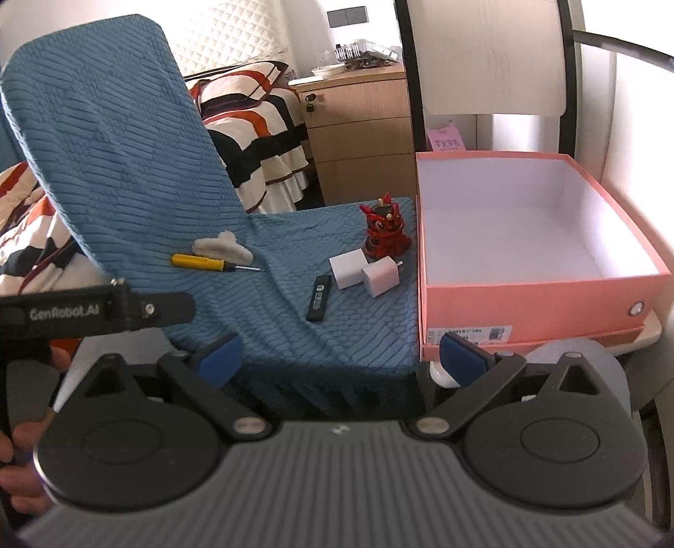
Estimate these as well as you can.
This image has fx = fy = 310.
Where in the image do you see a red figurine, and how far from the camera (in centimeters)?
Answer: (383, 232), 44.8 cm
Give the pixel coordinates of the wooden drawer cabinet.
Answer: (358, 126)
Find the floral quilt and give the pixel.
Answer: floral quilt not found
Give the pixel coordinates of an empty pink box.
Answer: (527, 295)
